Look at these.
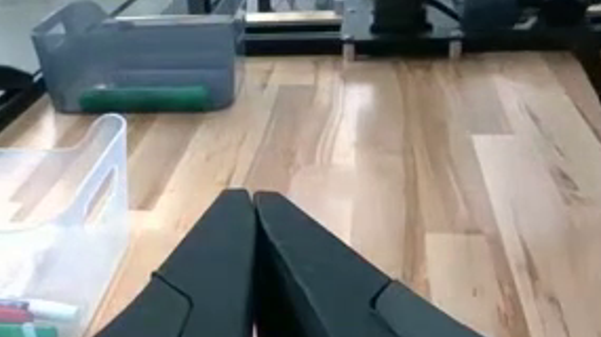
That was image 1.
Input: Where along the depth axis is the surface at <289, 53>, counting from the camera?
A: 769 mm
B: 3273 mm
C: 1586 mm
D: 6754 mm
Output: A
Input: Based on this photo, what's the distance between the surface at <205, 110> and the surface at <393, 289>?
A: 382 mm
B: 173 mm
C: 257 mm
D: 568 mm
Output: D
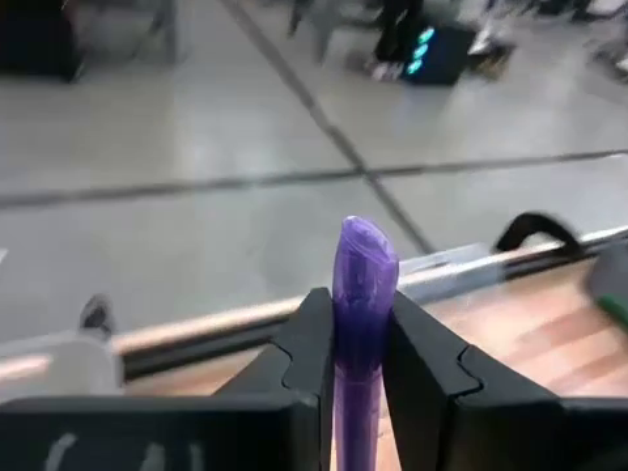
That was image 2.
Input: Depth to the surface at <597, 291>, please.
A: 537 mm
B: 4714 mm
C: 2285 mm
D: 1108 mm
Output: A
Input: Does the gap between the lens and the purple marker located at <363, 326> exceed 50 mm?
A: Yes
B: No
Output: A
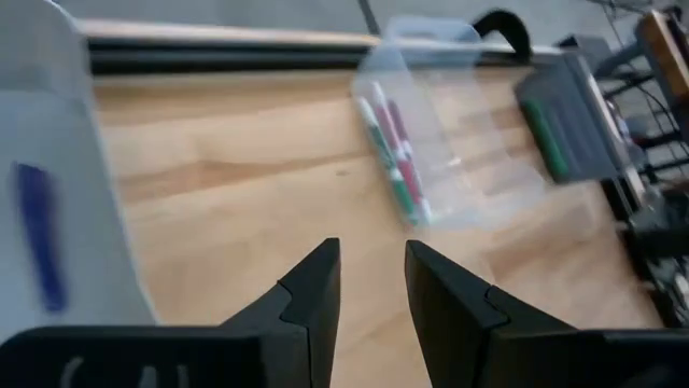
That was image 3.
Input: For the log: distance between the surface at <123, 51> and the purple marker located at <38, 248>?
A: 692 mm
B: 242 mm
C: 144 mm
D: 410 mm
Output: C
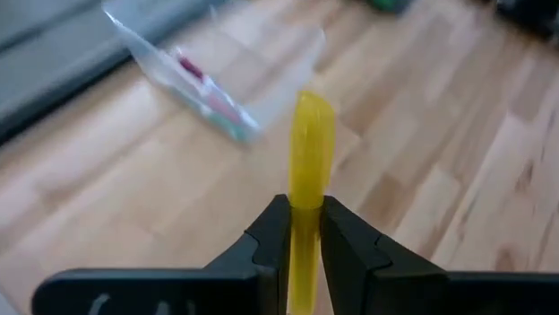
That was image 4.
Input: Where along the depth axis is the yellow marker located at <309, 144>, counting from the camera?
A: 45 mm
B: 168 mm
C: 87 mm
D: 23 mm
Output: C
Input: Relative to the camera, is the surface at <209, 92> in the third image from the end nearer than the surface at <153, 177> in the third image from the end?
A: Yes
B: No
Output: B
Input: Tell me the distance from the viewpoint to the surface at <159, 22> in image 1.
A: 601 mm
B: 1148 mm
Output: A
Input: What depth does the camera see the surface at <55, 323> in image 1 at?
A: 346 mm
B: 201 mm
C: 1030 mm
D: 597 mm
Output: A
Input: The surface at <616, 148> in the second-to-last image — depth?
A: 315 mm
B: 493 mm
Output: B
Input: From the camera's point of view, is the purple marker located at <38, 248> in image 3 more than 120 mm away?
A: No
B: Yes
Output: B
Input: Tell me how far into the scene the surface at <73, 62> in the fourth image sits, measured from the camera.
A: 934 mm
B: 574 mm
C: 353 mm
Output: C
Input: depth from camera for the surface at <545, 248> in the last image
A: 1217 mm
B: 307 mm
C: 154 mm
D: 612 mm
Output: B
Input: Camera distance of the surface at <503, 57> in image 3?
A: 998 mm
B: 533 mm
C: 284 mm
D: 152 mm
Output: B
